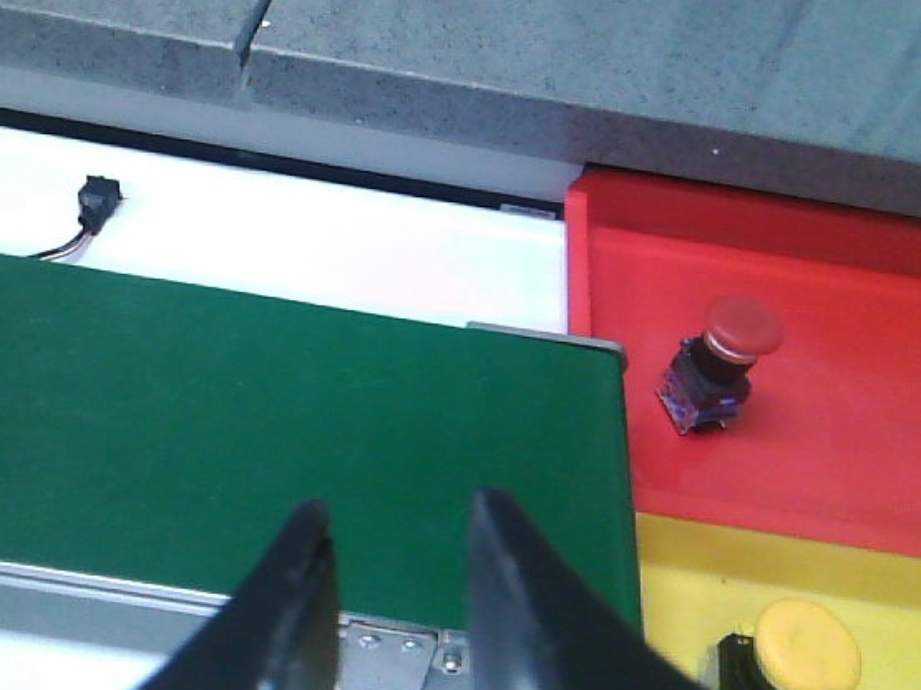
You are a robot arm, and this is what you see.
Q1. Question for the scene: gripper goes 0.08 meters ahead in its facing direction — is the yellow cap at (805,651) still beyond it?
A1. yes

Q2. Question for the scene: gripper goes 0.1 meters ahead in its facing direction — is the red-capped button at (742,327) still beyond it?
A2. yes

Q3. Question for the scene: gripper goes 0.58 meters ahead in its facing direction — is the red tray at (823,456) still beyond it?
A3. no

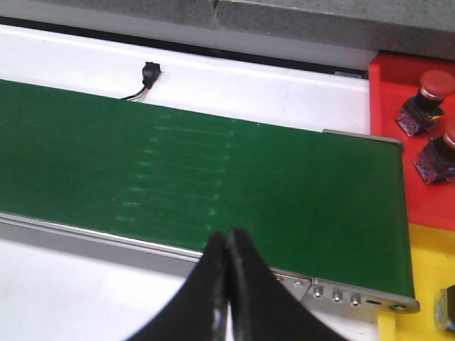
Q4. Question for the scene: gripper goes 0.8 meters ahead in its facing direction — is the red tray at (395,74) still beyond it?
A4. no

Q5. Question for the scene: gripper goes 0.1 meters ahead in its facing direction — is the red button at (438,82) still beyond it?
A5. yes

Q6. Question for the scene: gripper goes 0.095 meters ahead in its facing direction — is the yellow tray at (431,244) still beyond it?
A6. yes

